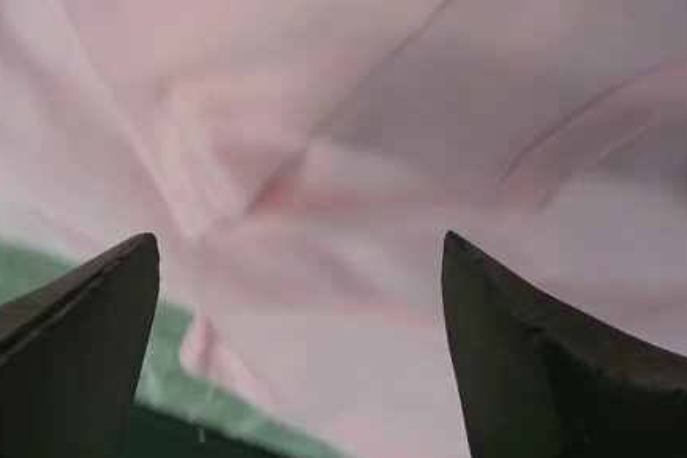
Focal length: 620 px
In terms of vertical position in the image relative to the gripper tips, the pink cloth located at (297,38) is further up.
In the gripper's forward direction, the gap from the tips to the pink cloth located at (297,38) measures 6.1 cm.
